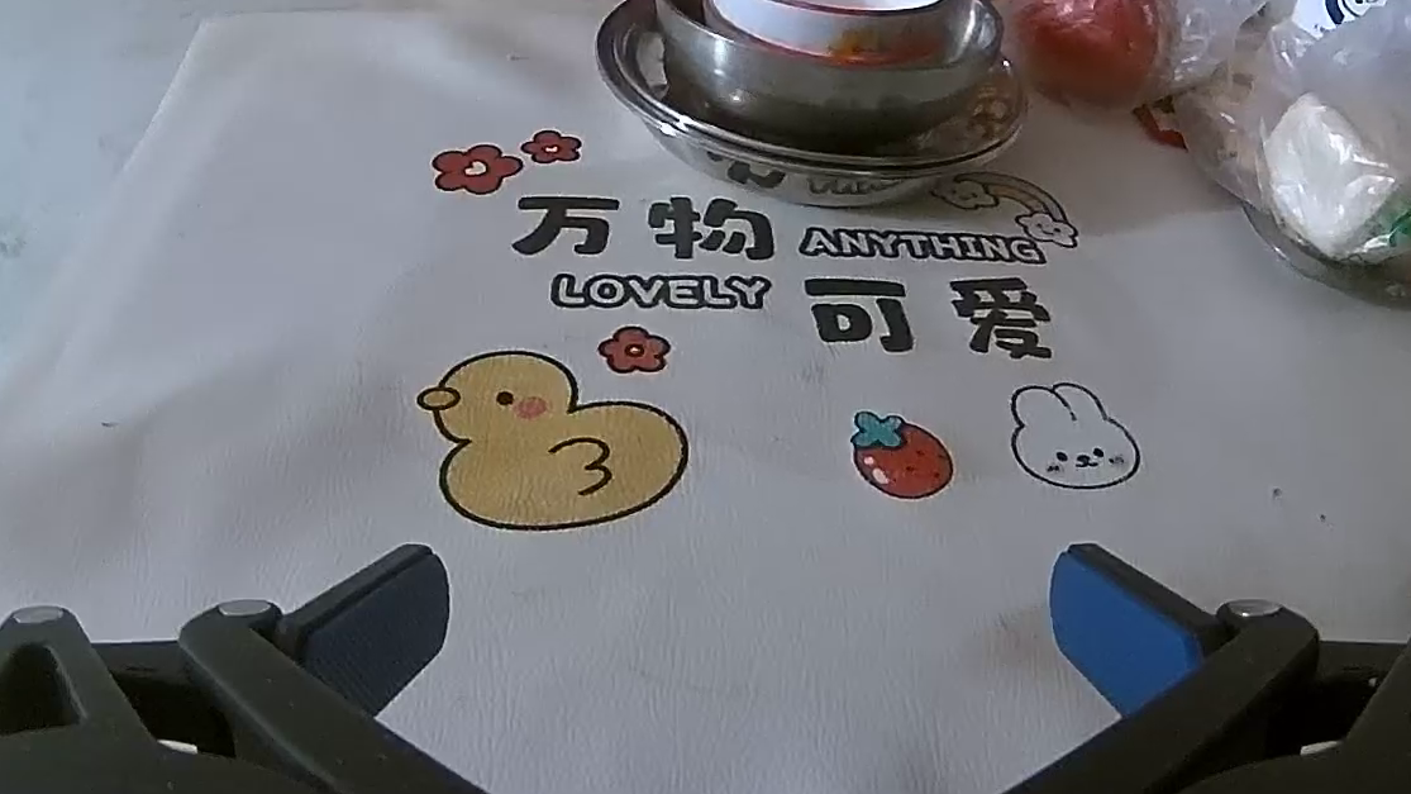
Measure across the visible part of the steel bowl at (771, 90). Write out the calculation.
True span ~ 10.8 cm
Opposite edges: (663, 36), (980, 84)
Span in pixels = sqrt((980 - 663)**2 + (84 - 36)**2) = 321 px
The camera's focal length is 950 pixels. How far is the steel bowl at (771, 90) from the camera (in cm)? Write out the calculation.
Distance from the camera = focal length * true span / span in pixels = 950 * 10.8 / 321 = 32.0 cm
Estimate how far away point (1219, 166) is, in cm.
36.1
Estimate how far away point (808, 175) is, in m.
0.30
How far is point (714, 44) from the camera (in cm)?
29.4
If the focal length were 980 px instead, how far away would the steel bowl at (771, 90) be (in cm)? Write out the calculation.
Distance from the camera = focal length * true span / span in pixels = 980 * 10.8 / 321 = 33.0 cm
